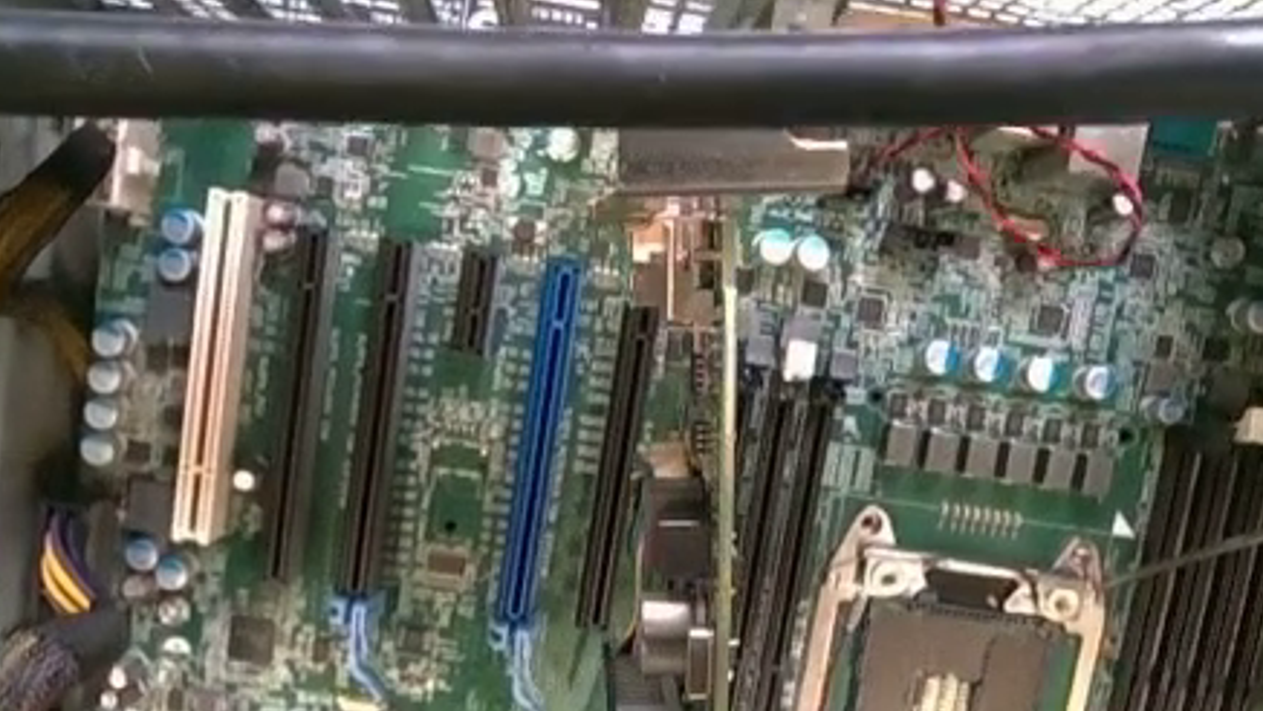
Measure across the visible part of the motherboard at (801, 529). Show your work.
Actual span ≈ 28.8 cm
Edge pixels: (119, 528), (1246, 531)
Apparent span = √((1246 - 119)² + (531 - 528)²) = 1127 px
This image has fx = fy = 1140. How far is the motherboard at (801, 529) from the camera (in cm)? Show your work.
Distance from the camera = focal length · actual span / apparent span = 1140 · 28.8 / 1127 = 29.1 cm
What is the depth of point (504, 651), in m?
0.29
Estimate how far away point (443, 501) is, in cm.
29.1
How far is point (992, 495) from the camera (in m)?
0.29
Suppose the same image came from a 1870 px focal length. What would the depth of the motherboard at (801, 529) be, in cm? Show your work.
Distance from the camera = focal length · actual span / apparent span = 1870 · 28.8 / 1127 = 47.8 cm
